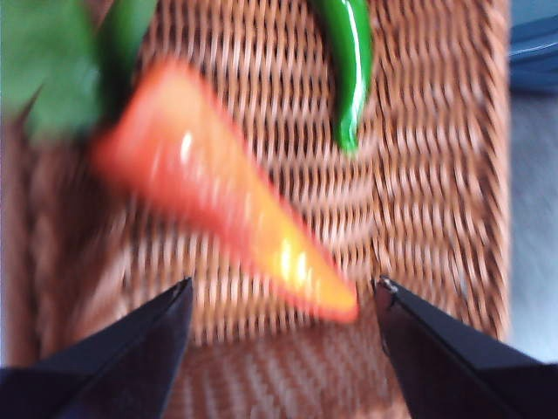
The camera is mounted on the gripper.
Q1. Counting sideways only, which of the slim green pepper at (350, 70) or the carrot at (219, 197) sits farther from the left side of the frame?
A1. The slim green pepper.

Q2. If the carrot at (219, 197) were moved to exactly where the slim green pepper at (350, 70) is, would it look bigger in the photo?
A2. No.

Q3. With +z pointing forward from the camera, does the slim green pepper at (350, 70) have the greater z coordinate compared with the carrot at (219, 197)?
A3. Yes.

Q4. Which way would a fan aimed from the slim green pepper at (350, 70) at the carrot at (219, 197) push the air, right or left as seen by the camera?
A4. Left.

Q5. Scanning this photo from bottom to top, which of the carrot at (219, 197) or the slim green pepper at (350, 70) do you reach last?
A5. The slim green pepper.

